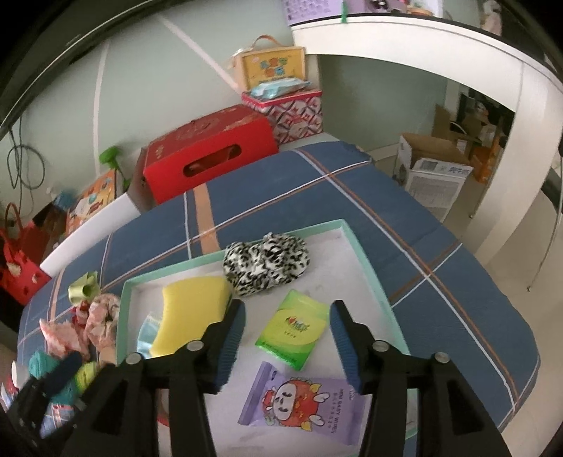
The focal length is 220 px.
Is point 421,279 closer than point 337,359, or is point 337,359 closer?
point 337,359

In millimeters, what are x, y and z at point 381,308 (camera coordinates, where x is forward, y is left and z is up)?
(183, -90, -57)

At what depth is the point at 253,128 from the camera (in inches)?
18.27

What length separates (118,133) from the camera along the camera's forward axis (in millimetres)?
469

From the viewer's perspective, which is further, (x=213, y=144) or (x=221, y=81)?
(x=221, y=81)

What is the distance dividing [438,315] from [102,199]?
710 millimetres

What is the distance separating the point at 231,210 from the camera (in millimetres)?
321

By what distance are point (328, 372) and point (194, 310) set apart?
0.447ft

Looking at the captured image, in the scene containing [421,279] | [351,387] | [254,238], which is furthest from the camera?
[254,238]

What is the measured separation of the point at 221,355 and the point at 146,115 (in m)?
0.747

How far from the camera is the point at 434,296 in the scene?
190 mm

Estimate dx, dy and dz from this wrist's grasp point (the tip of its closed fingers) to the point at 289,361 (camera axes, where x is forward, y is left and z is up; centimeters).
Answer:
(3.2, -0.2, -5.7)

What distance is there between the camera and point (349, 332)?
0.084 meters

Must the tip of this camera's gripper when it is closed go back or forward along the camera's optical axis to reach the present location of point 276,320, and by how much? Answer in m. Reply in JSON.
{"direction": "forward", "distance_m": 0.056}

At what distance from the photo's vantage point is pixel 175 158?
425 mm

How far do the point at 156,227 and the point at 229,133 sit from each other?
0.281 meters

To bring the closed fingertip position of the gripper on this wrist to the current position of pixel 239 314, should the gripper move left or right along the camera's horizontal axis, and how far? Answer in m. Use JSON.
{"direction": "left", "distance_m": 0.024}

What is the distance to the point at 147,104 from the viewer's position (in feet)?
1.518

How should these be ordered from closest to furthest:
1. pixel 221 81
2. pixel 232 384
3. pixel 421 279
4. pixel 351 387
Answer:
pixel 351 387 → pixel 232 384 → pixel 421 279 → pixel 221 81

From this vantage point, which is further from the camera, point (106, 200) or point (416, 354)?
point (106, 200)

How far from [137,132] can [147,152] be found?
0.484 ft

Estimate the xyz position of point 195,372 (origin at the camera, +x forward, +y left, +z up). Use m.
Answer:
(0.062, 0.031, -0.043)

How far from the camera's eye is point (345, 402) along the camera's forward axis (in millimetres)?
137

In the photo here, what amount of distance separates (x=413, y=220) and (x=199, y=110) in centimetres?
69.0

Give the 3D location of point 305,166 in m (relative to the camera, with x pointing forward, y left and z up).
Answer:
(0.363, -0.036, 0.145)

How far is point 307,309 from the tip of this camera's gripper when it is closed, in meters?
0.063

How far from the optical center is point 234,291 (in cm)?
22.0
